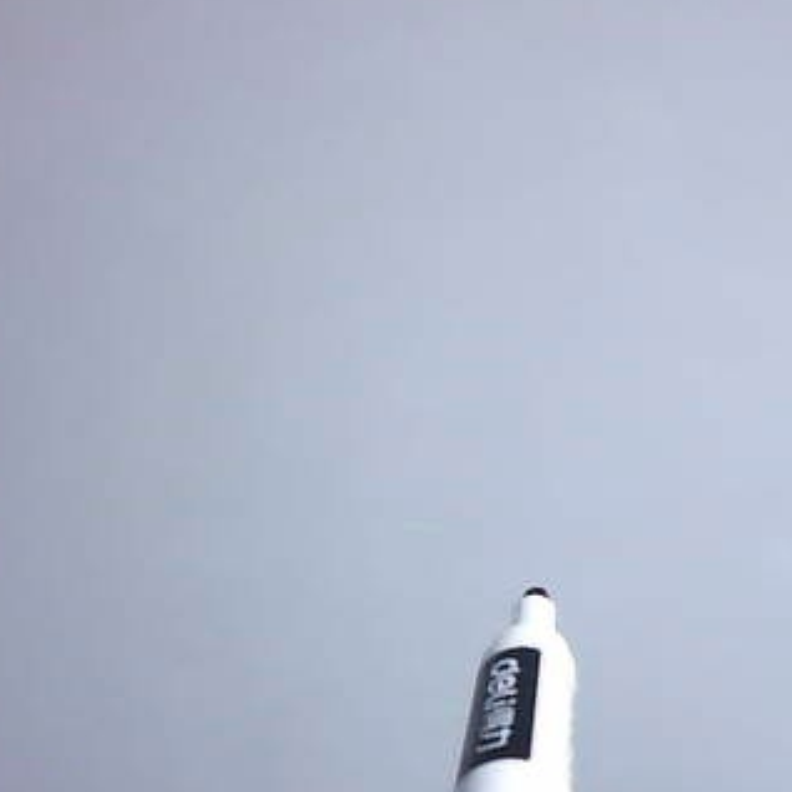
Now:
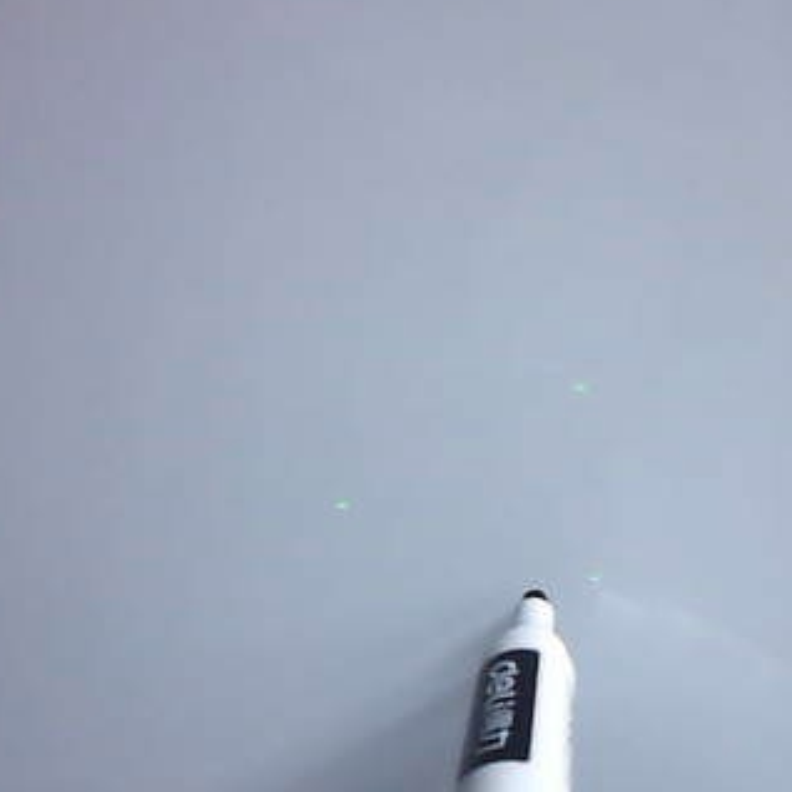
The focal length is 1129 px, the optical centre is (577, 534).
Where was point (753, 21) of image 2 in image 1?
[81, 608]
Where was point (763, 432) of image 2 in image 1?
out of view
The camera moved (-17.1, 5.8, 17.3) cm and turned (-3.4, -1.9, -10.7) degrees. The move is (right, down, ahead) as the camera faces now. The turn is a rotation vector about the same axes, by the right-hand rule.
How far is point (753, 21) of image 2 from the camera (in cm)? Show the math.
Match in image 1: (81, 608)
Lens distortion: small
Corrected for the turn = (81, 608) rotated by (3.4, 1.9, 10.7) degrees = (126, 452)
Parallax in x = 126 - 753 = -627 px
Pixels from centre = 126 - 577 = -451 px
Depth = (focal length · move right - pixels from centre · move ahead) / parallax = (1129 · (-17.1) - (-451) · 17.3) / (-627) = (-19305.9 - (-7802.3)) / (-627) = -11503.6 / (-627) = 18.3 cm
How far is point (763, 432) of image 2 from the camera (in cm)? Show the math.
Match in image 1: out of view, so can't triangulate
Depth by eye ≈ 18.8 cm
